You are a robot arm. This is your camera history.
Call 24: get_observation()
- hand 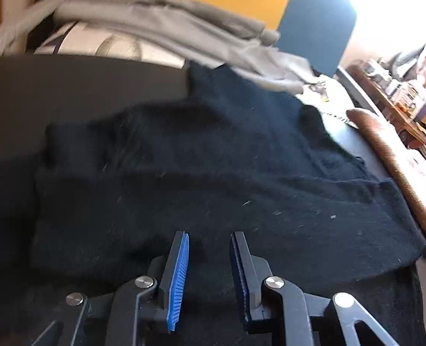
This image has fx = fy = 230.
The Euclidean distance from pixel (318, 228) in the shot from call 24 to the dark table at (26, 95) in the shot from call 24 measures 33 centimetres.
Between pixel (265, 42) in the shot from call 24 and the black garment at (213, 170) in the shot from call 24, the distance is 71 centimetres.
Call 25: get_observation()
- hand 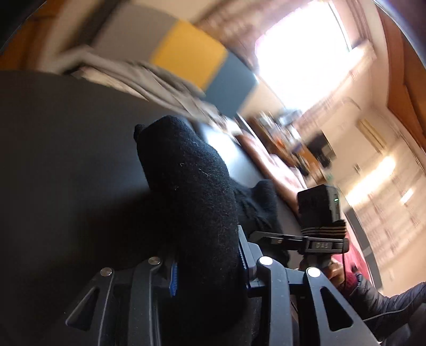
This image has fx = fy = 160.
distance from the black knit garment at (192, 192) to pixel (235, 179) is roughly 38 centimetres
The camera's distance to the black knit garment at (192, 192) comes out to 9 centimetres.
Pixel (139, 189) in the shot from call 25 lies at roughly 24 centimetres from the camera.
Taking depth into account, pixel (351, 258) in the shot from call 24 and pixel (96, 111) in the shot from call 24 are 28 centimetres apart.
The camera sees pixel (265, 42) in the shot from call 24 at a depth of 70 centimetres.
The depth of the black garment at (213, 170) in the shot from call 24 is 18 centimetres.
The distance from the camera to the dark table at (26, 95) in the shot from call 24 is 18 centimetres.
